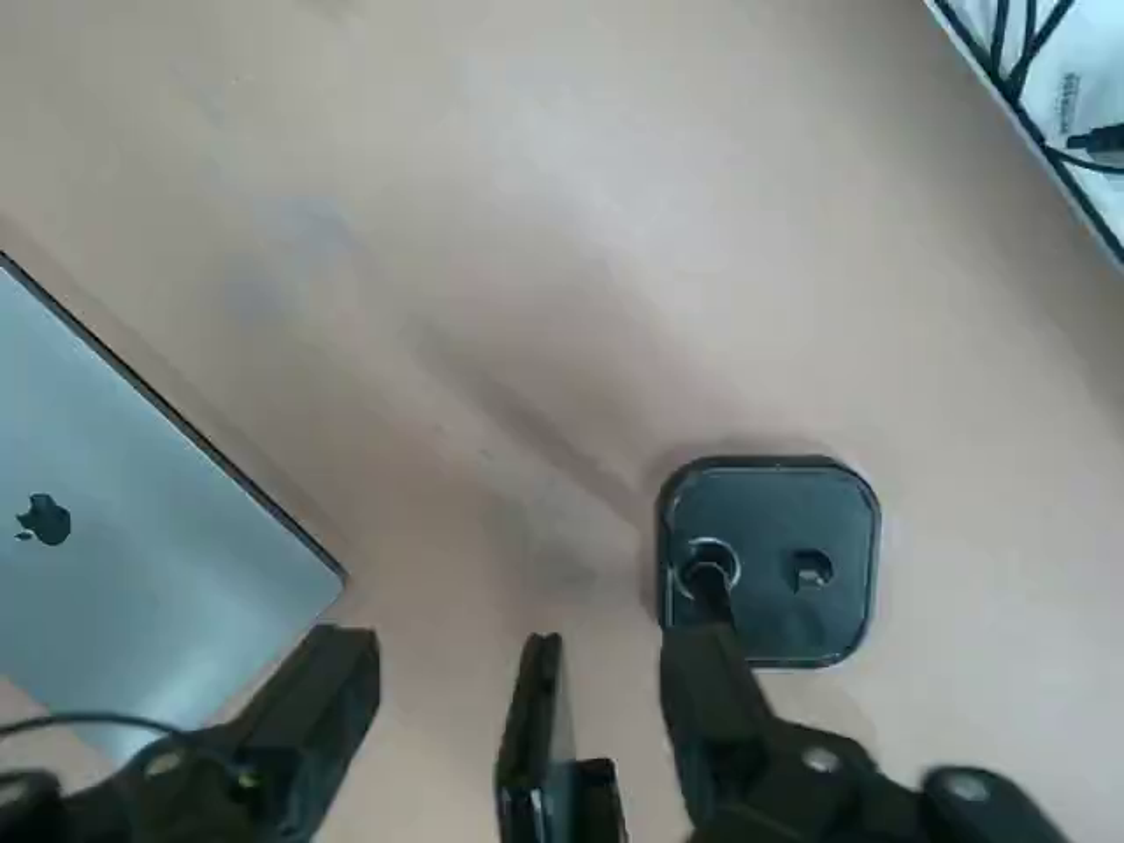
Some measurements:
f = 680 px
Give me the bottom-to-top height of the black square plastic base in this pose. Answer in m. 0.023 meters.
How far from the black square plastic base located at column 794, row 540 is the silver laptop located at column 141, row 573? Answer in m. 0.385 meters.
